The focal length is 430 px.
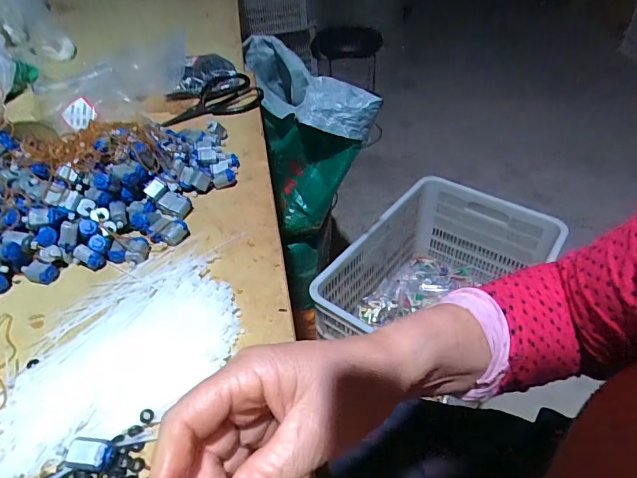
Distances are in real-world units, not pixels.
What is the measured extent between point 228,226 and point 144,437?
9.24 inches

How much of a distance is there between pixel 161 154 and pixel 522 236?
103.2 centimetres

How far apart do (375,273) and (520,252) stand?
16.79 inches

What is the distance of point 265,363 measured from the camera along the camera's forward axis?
0.21m

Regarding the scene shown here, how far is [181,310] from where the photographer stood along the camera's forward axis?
1.289 feet

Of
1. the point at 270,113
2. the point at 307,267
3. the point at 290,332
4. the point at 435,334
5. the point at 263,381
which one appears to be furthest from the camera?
the point at 307,267

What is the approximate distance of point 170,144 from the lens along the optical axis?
1.835ft

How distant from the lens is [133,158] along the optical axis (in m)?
0.50

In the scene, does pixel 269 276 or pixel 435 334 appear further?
pixel 269 276

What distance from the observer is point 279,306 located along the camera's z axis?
0.40 metres

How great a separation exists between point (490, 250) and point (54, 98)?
1.17 m

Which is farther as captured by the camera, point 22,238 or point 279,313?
point 22,238

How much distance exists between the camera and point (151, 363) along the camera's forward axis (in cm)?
35.5

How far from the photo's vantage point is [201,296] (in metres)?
0.40

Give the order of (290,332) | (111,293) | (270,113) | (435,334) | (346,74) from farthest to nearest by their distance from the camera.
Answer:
(346,74)
(270,113)
(111,293)
(290,332)
(435,334)

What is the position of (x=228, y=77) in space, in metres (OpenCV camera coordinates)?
(-0.156, -0.279, 0.742)

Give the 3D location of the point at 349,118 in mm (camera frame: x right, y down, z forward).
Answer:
(54, -213, 764)

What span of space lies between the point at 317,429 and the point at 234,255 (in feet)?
0.92

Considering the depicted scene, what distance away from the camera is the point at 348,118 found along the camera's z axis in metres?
0.76

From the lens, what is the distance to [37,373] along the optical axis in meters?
0.35

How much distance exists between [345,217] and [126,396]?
1402mm

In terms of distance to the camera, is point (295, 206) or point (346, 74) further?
point (346, 74)

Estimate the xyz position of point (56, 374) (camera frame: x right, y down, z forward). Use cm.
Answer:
(-21.5, 11.1, 35.4)
